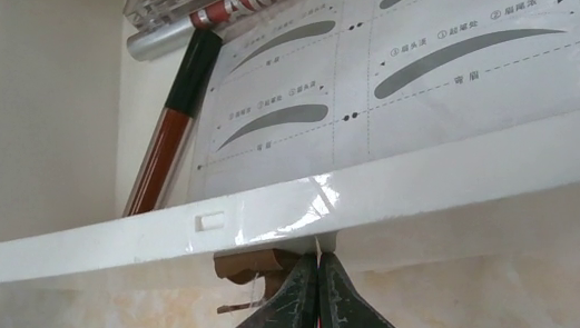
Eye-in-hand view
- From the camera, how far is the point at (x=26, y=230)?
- 21.1 cm
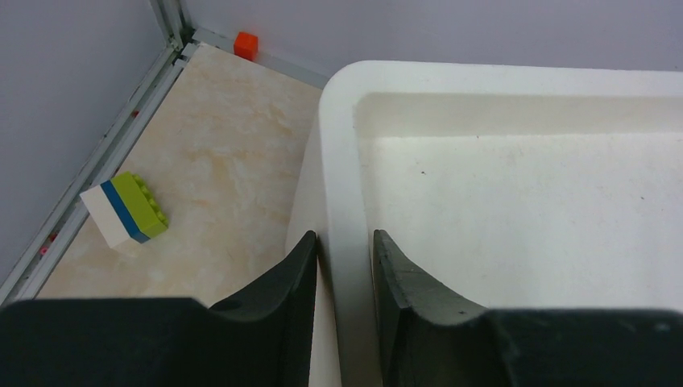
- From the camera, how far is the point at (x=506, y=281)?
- 16.7 cm
